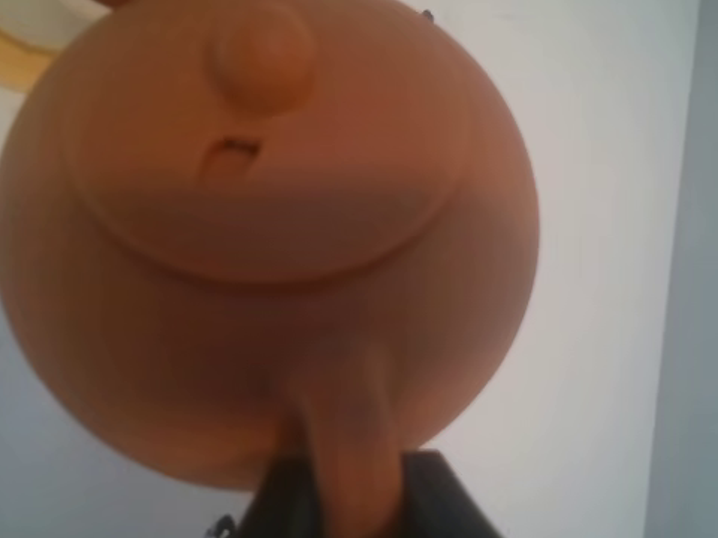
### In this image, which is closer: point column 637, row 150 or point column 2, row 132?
It looks like point column 2, row 132 is nearer.

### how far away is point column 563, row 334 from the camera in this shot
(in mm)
That's 383 mm.

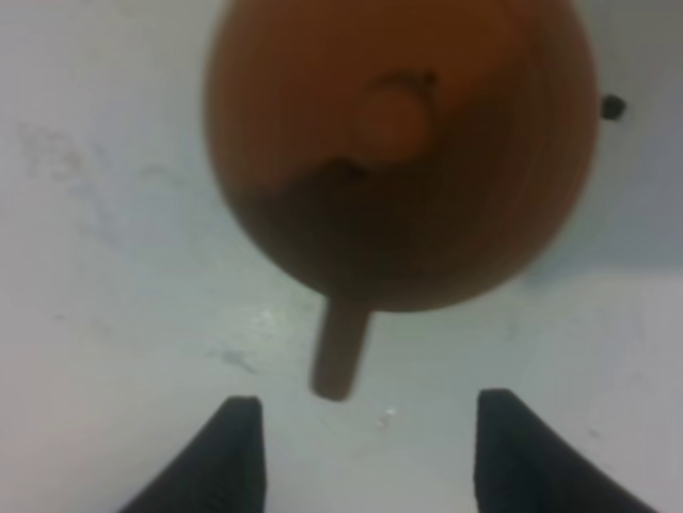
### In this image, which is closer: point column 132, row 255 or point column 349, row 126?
It looks like point column 349, row 126 is nearer.

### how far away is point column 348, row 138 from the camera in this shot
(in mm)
That's 125 mm.

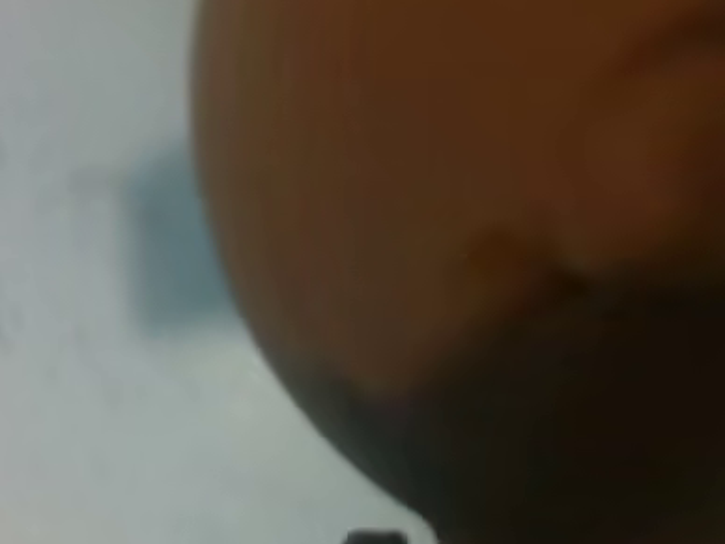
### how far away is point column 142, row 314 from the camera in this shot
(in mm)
That's 158 mm.

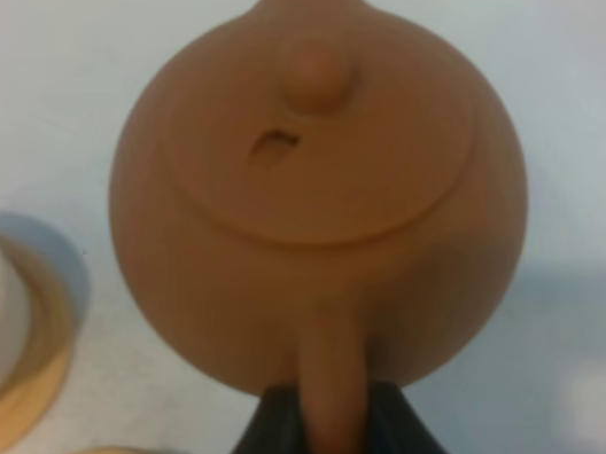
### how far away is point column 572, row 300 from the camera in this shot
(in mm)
That's 242 mm.

